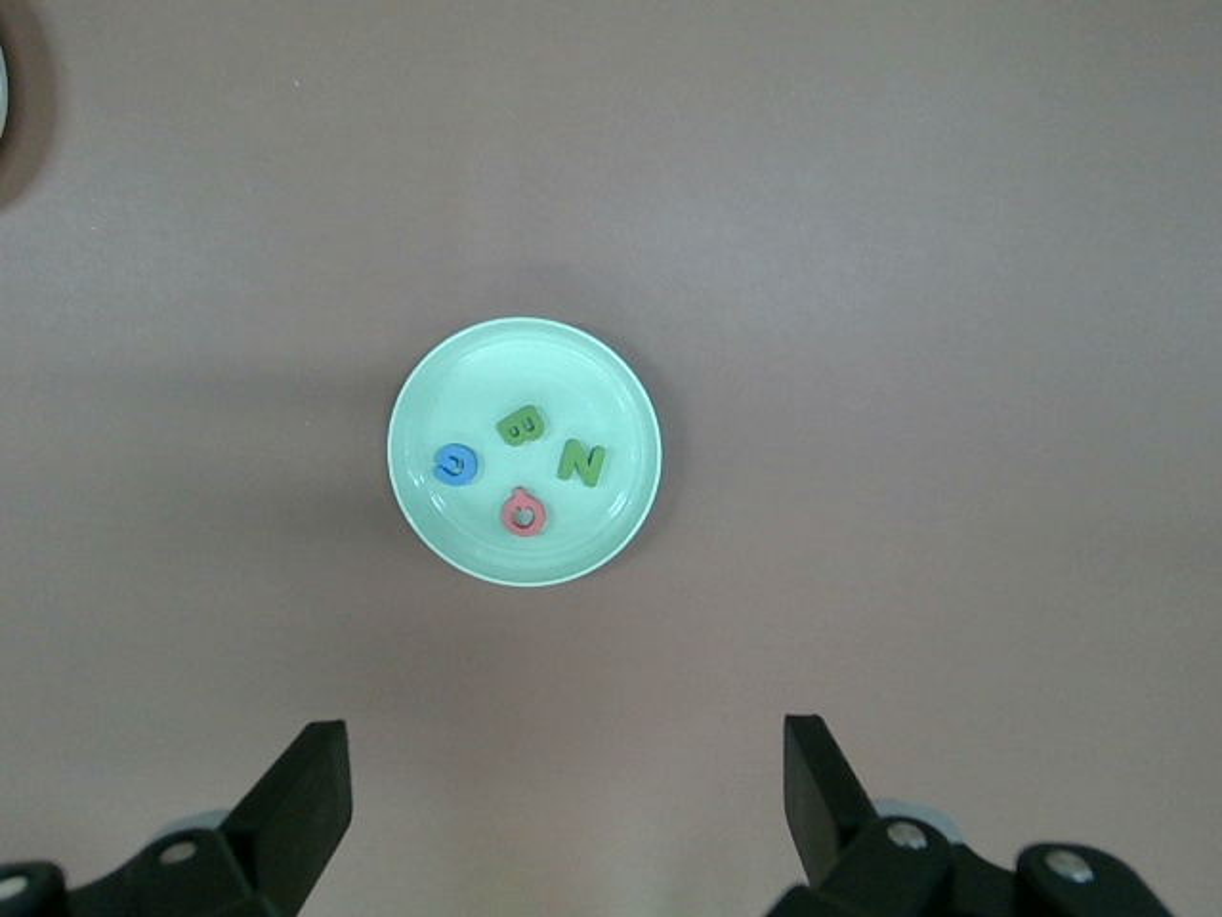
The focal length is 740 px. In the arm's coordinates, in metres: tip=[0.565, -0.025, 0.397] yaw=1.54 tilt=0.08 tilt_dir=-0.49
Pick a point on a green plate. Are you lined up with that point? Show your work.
Green plate: pixel (554, 415)
Going straight down, the gripper lands at: (613, 443)
Gap right in the image ≈ -0.044 m
Gap up in the image ≈ 0.021 m
Image right, in the arm's axes = (cos(yaw), sin(yaw)) = (cos(1.54), sin(1.54)) = (0.031, 1.000)
Image up, in the arm's axes = (-sin(yaw), cos(yaw)) = (-1.000, 0.031)
Move = gap right · image right + gap up · image up = -0.044 · (0.031, 1.000) + 0.021 · (-1.000, 0.031) = (-0.022, -0.043) m
New position = tip + move = (0.565, -0.025) + (-0.022, -0.043) = (0.543, -0.068) m
Length of the move = √((-0.022)² + (-0.043)²) = 0.048 m
Lined up (within 0.02 m)? 0.048 ≥ 0.02, so no
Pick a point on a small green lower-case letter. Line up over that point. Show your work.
Small green lower-case letter: pixel (575, 459)
Going straight down, the gripper lands at: (613, 443)
Gap right in the image ≈ -0.029 m
Gap up in the image ≈ -0.012 m
Image right, in the arm's axes = (cos(yaw), sin(yaw)) = (cos(1.54), sin(1.54)) = (0.031, 1.000)
Image up, in the arm's axes = (-sin(yaw), cos(yaw)) = (-1.000, 0.031)
Move = gap right · image right + gap up · image up = -0.029 · (0.031, 1.000) + (-0.012) · (-1.000, 0.031) = (0.011, -0.029) m
New position = tip + move = (0.565, -0.025) + (0.011, -0.029) = (0.576, -0.054) m
Length of the move = √(0.011² + (-0.029)²) = 0.031 m
Already lined up (within 0.02 m)? 0.031 ≥ 0.02, so no
